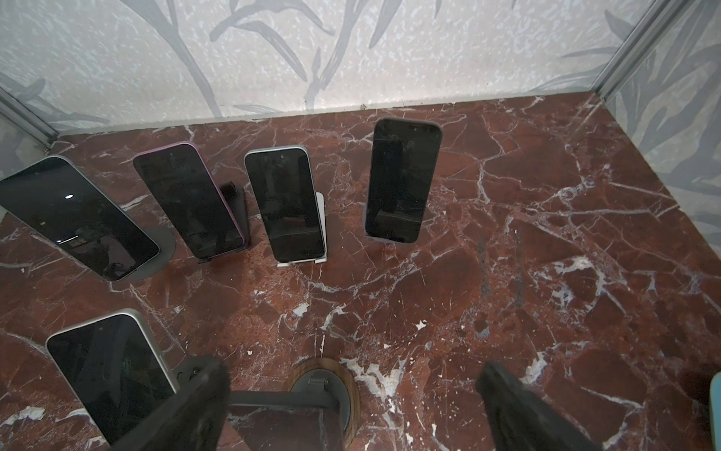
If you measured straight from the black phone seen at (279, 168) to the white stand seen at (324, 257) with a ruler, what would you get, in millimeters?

131 mm

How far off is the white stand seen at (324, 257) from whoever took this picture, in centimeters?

35.4 cm

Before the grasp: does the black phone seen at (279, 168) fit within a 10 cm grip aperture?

yes

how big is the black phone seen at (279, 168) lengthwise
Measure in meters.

0.145 m

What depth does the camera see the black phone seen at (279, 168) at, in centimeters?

28.3 cm

